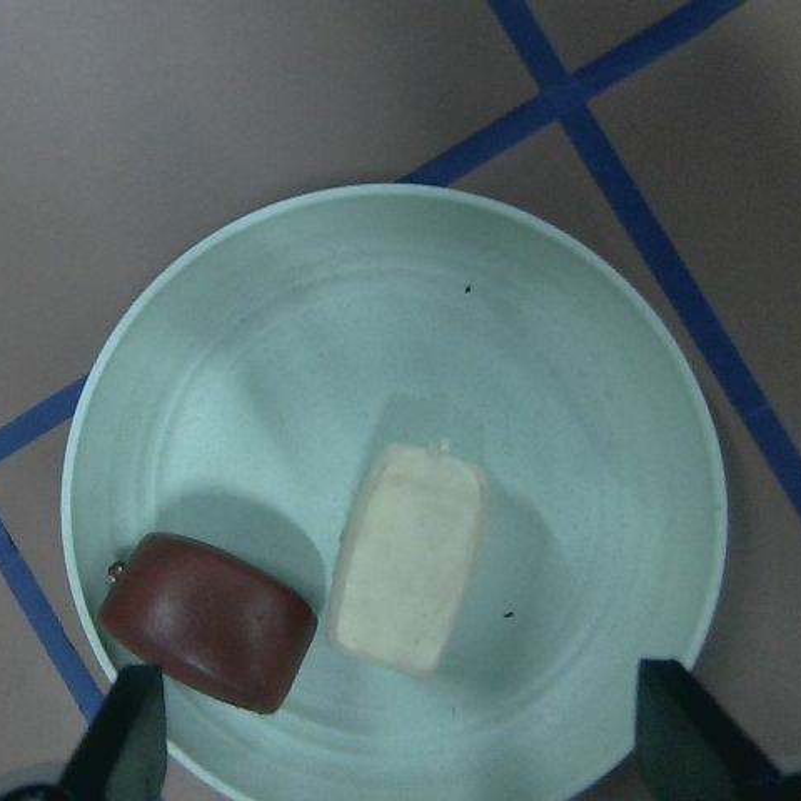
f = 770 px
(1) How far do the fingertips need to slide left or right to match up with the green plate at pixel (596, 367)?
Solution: right by 68 mm
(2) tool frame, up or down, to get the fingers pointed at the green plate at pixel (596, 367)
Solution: up
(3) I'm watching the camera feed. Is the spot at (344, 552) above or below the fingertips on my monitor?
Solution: above
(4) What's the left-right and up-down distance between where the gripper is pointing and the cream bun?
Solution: right by 8 mm; up by 9 mm
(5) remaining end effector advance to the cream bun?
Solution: 53 mm
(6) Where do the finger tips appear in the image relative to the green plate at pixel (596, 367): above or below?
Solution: below
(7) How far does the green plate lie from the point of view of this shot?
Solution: 239 mm
